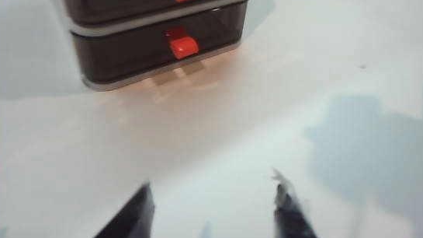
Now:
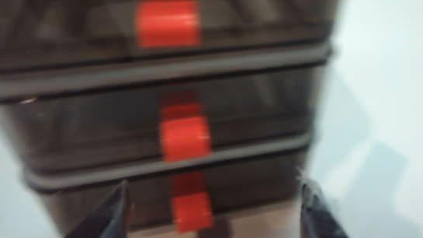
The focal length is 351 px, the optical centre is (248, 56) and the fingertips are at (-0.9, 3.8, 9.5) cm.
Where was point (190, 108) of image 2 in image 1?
out of view
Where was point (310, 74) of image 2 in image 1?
out of view
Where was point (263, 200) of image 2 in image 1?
[220, 44]
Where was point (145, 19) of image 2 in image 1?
out of view
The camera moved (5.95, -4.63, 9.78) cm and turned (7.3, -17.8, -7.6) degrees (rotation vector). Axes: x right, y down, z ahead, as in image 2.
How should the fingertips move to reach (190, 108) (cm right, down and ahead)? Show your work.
Same point in image 1: out of view, so can't triangulate
Depth by eye ≈ 13.9 cm
Right of the camera = (x - centre x) * depth / focal length = (190 - 248) * 13.9 / 351 = -2.3 cm
Down from the camera = (y - centre y) * depth / focal length = (108 - 56) * 13.9 / 351 = 2.1 cm
Offset = (right, down, depth) - fingertips = (-2.3, 2.1, 13.9) - (-0.9, 3.8, 9.5) = (-1.4, -1.7, 4.4) cm
Between the fingers? no
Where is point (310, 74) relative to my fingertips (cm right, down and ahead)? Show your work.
Same point in image 1: out of view, so can't triangulate
Depth by eye ≈ 14.8 cm
Right of the camera = (x - centre x) * depth / focal length = (310 - 248) * 14.8 / 351 = 2.6 cm
Down from the camera = (y - centre y) * depth / focal length = (74 - 56) * 14.8 / 351 = 0.8 cm
Offset = (right, down, depth) - fingertips = (2.6, 0.8, 14.8) - (-0.9, 3.8, 9.5) = (3.5, -3.0, 5.3) cm
Between the fingers? no
